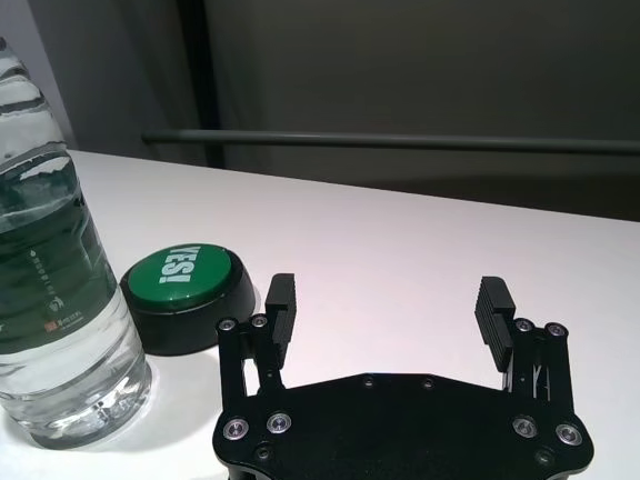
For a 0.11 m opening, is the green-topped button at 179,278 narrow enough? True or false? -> true
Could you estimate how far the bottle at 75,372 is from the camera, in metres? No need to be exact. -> The bottle at 75,372 sits about 0.19 m away.
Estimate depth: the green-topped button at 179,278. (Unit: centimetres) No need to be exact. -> I'd estimate 25 cm.
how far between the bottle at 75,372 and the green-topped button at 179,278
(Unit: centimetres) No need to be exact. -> It's about 7 cm.
